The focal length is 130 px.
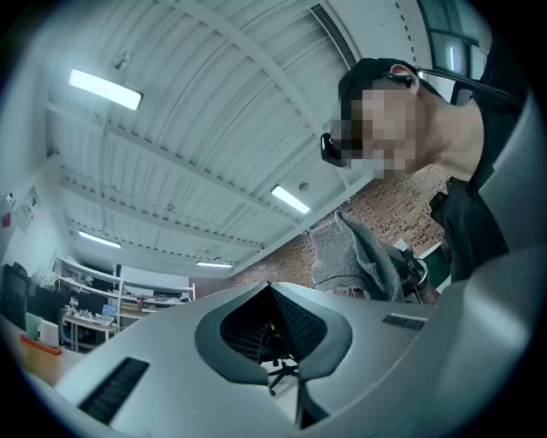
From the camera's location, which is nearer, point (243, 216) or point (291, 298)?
point (291, 298)

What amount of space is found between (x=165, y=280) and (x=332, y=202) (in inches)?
246.30

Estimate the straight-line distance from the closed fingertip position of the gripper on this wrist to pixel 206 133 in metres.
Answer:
2.082

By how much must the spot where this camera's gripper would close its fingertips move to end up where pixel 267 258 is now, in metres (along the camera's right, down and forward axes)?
(-0.159, 1.306, 4.069)

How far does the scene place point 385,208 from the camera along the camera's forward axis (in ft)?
8.382

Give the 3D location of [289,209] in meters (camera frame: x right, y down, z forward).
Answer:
(0.446, -0.235, 3.385)

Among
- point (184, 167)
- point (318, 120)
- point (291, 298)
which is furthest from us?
point (318, 120)

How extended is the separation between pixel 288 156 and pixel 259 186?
0.797m

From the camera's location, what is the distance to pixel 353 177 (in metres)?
3.067

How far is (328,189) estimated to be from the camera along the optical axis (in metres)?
3.185

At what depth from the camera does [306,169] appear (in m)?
2.521

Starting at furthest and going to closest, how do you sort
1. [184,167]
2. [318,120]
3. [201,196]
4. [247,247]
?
[247,247]
[201,196]
[318,120]
[184,167]

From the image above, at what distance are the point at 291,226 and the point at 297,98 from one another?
329.3 cm

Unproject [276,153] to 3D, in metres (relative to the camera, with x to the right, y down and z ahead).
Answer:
(0.069, -1.107, 2.076)

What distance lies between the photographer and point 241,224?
3321mm

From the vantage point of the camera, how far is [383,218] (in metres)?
2.505

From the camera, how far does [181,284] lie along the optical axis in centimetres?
396.5

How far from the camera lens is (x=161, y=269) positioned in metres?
3.532

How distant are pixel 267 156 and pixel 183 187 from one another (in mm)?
1593

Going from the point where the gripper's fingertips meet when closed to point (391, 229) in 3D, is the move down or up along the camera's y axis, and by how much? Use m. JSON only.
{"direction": "down", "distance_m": 0.208}

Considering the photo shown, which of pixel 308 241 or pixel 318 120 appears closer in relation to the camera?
pixel 318 120

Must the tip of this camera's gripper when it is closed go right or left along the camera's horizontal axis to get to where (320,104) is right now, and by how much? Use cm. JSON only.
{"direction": "right", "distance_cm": 74.7}

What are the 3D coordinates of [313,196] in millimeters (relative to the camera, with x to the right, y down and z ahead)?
(1061, -566, 3246)

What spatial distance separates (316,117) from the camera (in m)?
1.754

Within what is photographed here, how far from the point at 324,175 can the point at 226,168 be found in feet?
6.939

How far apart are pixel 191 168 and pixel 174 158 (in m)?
0.290

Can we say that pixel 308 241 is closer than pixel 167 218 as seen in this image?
No
